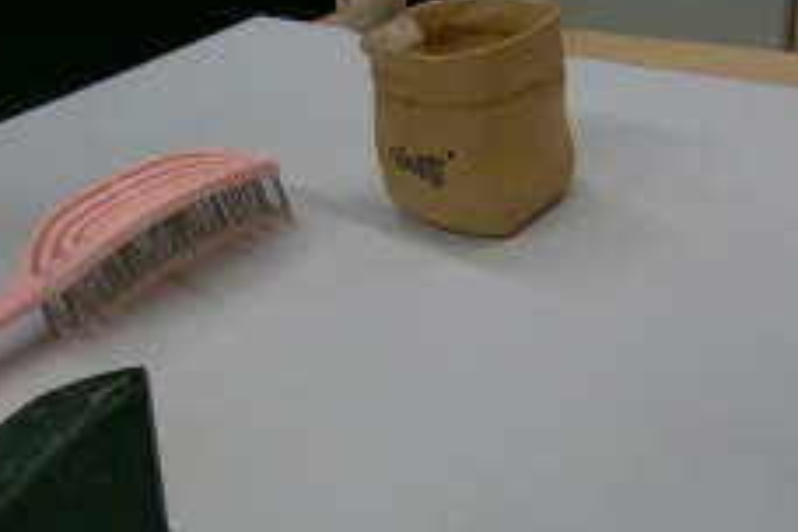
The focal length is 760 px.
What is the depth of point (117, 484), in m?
0.082
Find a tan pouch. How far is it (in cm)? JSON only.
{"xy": [474, 117], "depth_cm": 27.9}
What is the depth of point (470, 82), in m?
0.270
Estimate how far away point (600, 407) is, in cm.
22.7
